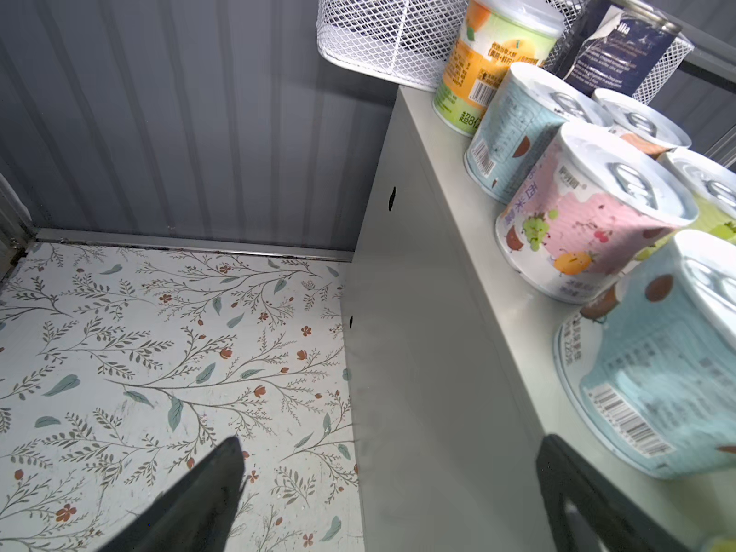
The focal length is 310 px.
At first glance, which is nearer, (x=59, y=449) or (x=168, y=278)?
(x=59, y=449)

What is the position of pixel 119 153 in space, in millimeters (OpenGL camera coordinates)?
(-350, 162, -468)

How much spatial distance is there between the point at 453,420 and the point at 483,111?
0.728ft

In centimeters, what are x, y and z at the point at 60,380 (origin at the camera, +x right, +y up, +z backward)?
(-37.0, -11.8, -40.4)

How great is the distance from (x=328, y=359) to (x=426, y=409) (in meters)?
0.29

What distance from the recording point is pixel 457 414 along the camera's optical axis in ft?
0.60

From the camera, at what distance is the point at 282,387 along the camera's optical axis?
453 millimetres

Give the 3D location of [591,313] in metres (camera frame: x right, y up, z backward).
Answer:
(0.102, -0.016, -0.133)

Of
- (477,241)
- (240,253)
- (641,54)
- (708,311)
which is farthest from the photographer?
(240,253)

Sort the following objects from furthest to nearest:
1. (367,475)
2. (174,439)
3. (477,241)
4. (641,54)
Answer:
(174,439) → (367,475) → (641,54) → (477,241)

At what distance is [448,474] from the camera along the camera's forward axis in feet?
0.62

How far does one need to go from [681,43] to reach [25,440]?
0.80 m

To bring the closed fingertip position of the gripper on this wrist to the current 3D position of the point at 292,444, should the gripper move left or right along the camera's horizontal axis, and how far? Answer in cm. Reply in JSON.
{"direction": "left", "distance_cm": 10.4}

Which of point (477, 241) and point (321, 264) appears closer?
point (477, 241)

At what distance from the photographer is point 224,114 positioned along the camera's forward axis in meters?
0.44

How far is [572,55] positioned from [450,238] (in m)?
0.19

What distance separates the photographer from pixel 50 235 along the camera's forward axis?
0.53 meters

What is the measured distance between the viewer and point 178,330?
471 millimetres

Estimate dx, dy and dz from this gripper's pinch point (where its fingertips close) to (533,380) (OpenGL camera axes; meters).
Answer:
(0.068, 0.007, -0.039)

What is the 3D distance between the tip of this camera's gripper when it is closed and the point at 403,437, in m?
0.19

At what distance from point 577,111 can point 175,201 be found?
22.39 inches

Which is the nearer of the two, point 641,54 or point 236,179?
point 641,54

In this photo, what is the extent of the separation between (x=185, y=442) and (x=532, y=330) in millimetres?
419

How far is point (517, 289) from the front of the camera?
0.17 meters

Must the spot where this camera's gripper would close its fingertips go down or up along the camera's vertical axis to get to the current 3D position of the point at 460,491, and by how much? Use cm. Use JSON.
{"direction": "down", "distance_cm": 6.7}

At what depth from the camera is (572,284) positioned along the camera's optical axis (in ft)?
0.52

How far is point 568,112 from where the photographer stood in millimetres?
178
